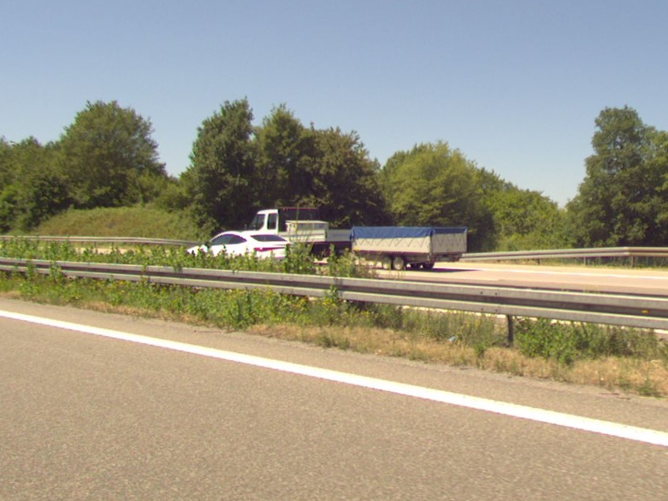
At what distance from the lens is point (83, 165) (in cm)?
7745

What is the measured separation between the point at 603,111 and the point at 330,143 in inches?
939

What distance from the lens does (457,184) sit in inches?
2699

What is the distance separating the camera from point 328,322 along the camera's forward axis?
11153 mm

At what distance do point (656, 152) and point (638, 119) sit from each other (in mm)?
5572

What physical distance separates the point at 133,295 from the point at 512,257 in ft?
45.3

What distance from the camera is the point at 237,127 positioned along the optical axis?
6670cm

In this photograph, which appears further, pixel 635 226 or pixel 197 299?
pixel 635 226

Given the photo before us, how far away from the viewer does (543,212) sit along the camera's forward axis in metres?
68.5

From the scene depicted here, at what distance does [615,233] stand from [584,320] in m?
55.0

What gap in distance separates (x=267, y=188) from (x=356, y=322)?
56307mm

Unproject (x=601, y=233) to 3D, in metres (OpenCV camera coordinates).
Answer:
(21.43, -1.30, 60.39)

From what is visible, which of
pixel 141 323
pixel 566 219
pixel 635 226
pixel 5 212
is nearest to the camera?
pixel 141 323

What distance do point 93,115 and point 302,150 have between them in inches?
880

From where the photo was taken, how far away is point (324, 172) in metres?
66.9

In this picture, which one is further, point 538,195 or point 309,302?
point 538,195

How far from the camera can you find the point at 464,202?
73559 millimetres

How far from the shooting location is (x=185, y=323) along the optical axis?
12515 millimetres

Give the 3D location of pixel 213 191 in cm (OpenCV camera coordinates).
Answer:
(-968, -482, 6602)

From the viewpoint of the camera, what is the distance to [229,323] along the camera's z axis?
11.9 meters

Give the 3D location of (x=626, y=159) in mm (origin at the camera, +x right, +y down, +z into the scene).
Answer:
(23059, -6956, 58981)

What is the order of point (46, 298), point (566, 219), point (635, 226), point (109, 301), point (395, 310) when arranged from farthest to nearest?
point (566, 219), point (635, 226), point (46, 298), point (109, 301), point (395, 310)

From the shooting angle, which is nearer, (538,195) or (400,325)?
(400,325)
